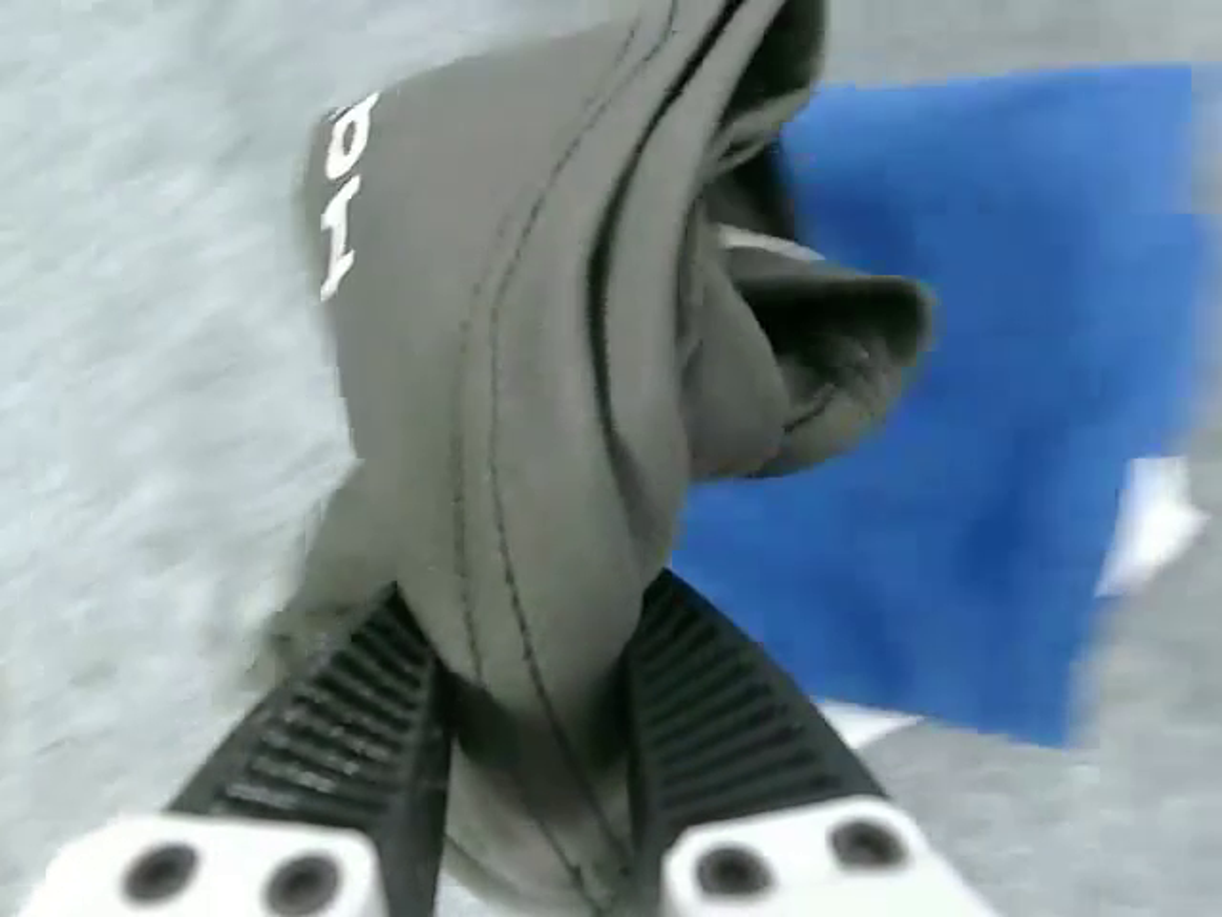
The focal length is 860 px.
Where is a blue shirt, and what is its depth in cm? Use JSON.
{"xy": [957, 438], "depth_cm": 26.3}
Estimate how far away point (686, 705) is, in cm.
9.6
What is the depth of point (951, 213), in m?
0.258
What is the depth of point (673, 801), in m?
0.084
